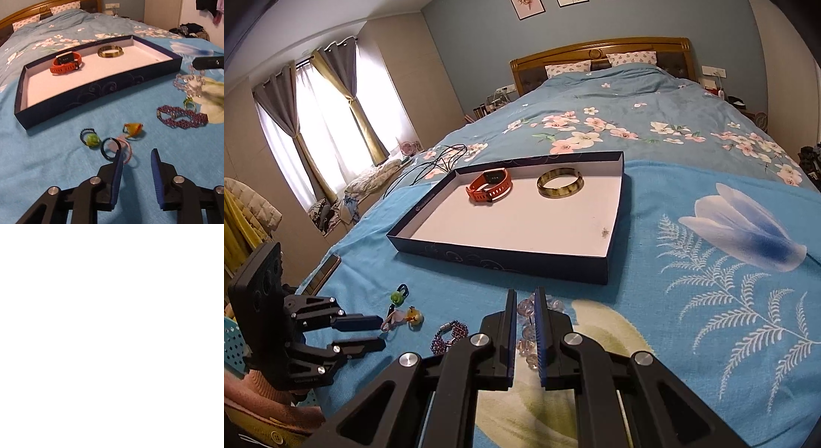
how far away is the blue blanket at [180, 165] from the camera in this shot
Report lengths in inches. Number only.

4.8

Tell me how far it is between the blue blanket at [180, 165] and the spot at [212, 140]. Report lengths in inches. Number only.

2.3

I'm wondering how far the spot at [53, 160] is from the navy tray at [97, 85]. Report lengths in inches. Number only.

4.4

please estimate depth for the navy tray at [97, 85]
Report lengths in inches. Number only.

7.5

